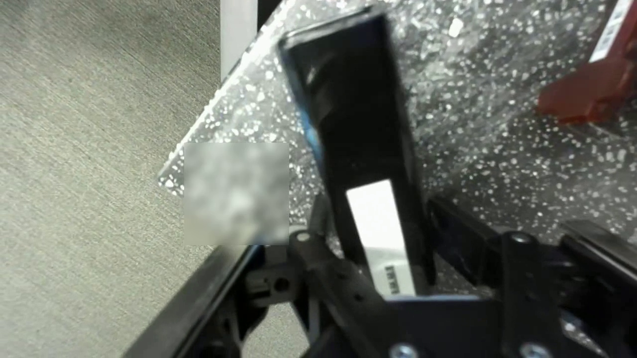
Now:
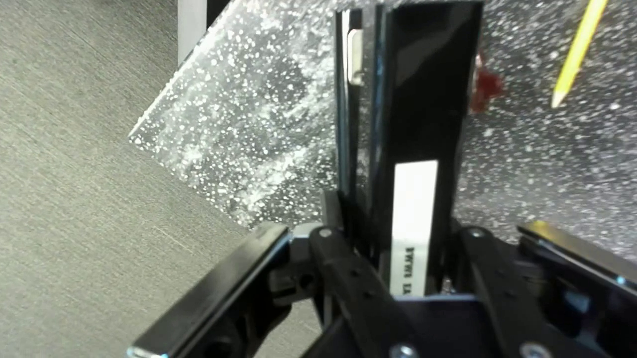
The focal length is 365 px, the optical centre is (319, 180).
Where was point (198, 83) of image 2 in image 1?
[247, 105]
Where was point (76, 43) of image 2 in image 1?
[126, 59]
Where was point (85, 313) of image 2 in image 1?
[136, 327]
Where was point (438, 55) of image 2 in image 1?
moved
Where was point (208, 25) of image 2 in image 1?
[259, 25]
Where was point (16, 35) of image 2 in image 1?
[71, 54]
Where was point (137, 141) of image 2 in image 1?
[168, 184]
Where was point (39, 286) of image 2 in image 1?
[94, 299]
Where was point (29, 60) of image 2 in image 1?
[83, 78]
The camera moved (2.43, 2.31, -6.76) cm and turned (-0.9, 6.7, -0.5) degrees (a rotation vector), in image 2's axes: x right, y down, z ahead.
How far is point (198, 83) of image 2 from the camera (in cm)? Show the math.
Same point in image 1: (247, 105)
Lens distortion: small
Corrected for the turn = (247, 105) rotated by (0.9, -6.7, 0.5) degrees = (202, 96)
Shift in y = 96 − 83 = 13 px
Pixels from centre = 96 − 180 = -84 px
Depth = (focal length × move down − pixels from centre × move ahead) ÷ shift = (365 × 2.31 − (-84) × (-6.76)) ÷ 13 = (843.15 − 567.84) ÷ 13 = 275.31 ÷ 13 = 21.2 cm
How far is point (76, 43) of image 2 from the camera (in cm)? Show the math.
Same point in image 1: (126, 59)
Lens distortion: small
Corrected for the turn = (126, 59) rotated by (0.9, -6.7, 0.5) degrees = (67, 41)
Shift in x = 67 − 76 = -9 px, too small to triangulate
Depth ≈ 98.7 cm
